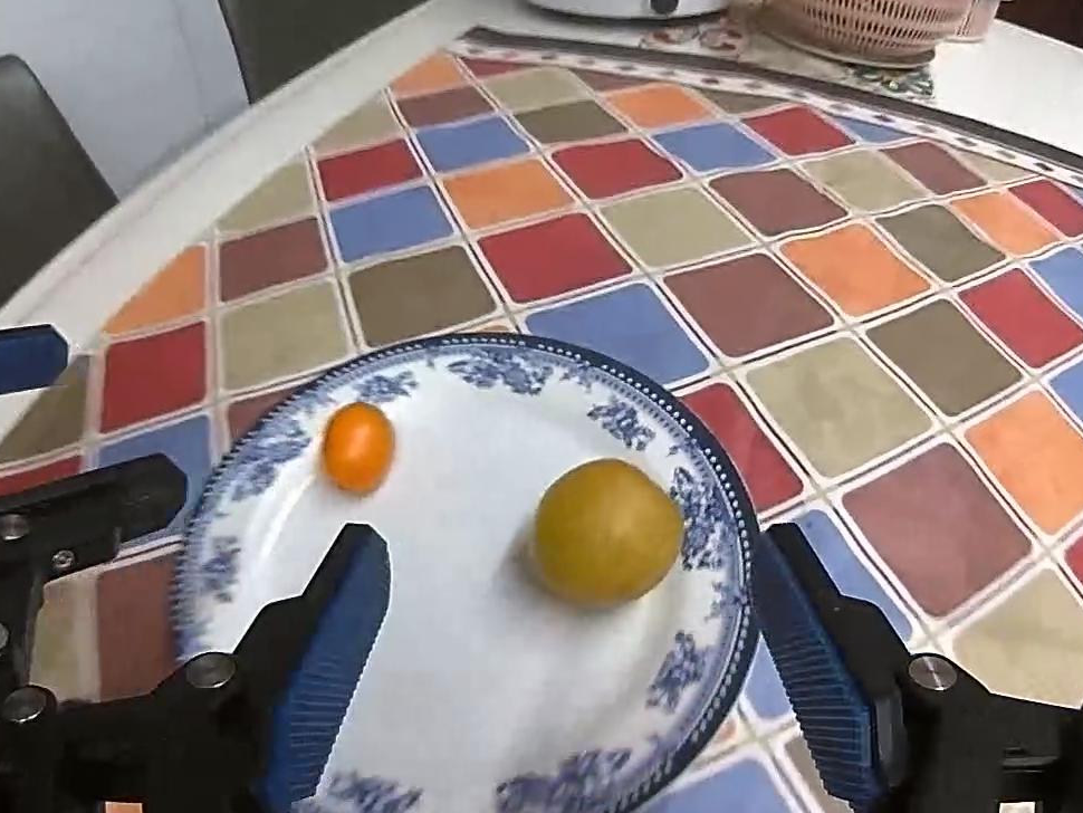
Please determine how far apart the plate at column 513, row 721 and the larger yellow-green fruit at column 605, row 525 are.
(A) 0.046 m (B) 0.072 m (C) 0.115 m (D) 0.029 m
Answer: B
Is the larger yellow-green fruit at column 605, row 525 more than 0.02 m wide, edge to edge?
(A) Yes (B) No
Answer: A
